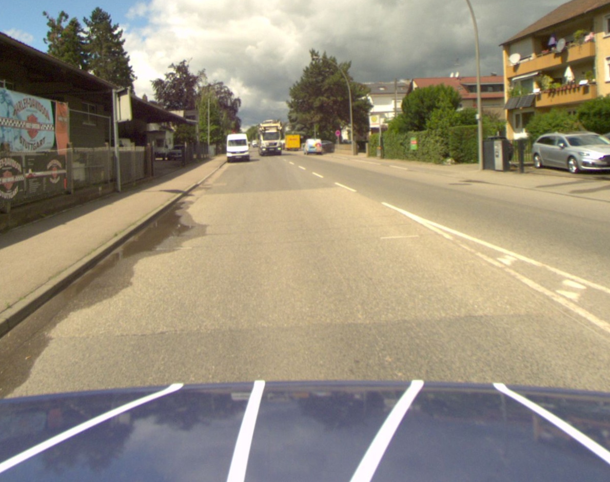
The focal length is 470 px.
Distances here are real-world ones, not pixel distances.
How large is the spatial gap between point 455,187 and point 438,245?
9456mm

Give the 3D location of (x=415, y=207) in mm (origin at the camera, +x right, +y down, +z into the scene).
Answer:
(2613, -877, 11660)

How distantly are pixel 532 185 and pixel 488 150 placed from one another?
4946mm

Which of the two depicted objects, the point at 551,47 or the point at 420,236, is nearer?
the point at 420,236

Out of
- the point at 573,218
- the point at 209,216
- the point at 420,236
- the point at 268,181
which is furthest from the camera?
the point at 268,181

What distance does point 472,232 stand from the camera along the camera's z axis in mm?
8509

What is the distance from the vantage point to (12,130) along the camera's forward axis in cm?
968

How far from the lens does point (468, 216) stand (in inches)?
406

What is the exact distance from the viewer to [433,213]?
1061cm

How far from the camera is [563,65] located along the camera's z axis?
1329 inches

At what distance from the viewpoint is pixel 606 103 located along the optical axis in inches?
1039

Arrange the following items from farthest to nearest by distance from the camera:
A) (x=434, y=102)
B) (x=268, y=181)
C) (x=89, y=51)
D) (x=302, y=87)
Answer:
(x=89, y=51) > (x=302, y=87) > (x=434, y=102) > (x=268, y=181)

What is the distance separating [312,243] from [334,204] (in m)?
4.71

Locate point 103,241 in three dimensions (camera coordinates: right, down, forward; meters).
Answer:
(-3.51, 0.01, 7.94)

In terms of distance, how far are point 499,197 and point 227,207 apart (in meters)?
7.53

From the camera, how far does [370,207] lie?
11665 millimetres

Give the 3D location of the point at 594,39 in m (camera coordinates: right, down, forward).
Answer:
(18.27, -12.81, 29.63)

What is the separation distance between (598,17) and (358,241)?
3094 cm

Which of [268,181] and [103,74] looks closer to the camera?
[268,181]

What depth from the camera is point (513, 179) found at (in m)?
18.0

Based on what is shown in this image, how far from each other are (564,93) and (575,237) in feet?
97.7

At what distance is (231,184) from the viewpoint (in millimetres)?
19785

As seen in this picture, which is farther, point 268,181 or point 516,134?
point 516,134
